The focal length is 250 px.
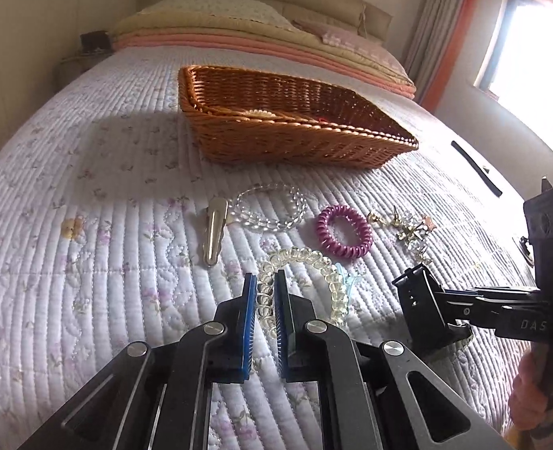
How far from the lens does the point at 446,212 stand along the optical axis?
302 millimetres

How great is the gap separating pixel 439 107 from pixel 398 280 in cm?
230.0

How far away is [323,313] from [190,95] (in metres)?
0.20

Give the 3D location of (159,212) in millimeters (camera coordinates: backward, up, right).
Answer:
(-170, 9, -87)

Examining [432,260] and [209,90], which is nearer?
[432,260]

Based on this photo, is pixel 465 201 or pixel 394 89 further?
pixel 394 89

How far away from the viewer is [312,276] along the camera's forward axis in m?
0.17

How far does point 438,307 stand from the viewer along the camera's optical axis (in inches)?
4.67

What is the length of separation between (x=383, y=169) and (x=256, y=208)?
22.0cm

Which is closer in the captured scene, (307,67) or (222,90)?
(222,90)

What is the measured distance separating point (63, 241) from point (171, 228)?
85mm

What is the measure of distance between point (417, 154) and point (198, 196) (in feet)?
1.50

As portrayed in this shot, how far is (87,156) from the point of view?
0.19 m

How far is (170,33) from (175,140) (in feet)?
3.02

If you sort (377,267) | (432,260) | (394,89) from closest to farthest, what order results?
1. (377,267)
2. (432,260)
3. (394,89)

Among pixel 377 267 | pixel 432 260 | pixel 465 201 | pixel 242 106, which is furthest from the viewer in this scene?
pixel 465 201

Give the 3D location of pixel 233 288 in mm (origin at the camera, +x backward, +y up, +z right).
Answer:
(-147, -39, -26)

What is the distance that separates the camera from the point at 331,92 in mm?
362

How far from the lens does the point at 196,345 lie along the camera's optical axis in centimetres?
6.9

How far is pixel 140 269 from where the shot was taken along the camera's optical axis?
5.36 inches

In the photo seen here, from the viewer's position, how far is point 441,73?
57.40 inches

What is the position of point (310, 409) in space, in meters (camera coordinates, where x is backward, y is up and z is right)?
(-0.106, -0.099, 0.020)

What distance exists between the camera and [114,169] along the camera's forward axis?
188mm
